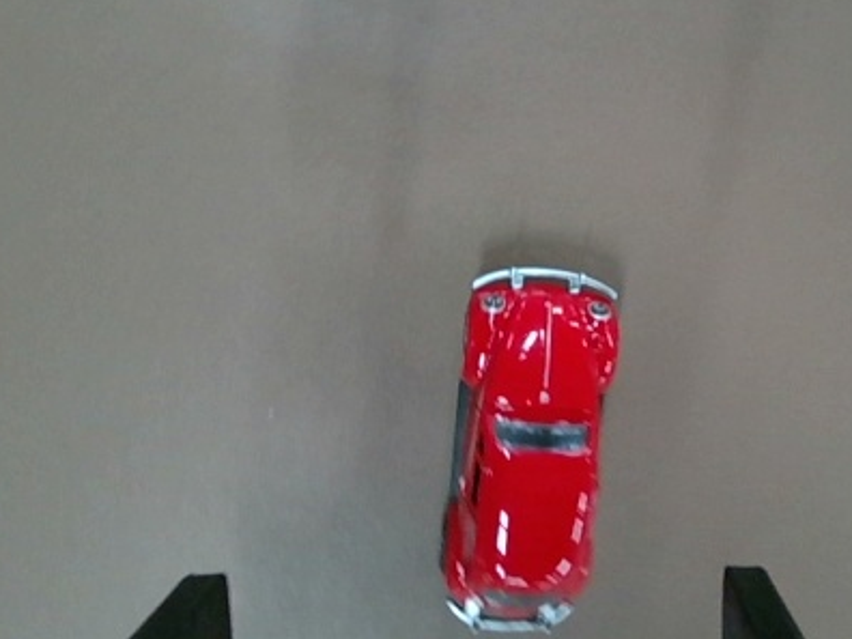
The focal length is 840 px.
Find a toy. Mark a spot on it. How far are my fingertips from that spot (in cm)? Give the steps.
Where the fingertips would meet: pixel (481, 587), depth ≈ 16.4 cm
Toy: pixel (538, 364), depth ≈ 23.0 cm
Ahead = object depth − fingertip depth = 23.0 − 16.4 = 6.6 cm
Right of the fingertips ≈ 1.2 cm
Down from the fingertips ≈ -3.7 cm
Straight-line distance = √(ahead² + right² + down²) = √(6.6² + 1.2² + (-3.7)²) = 7.7 cm
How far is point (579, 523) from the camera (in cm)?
23.7
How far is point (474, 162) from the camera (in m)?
0.24
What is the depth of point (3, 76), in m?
0.22
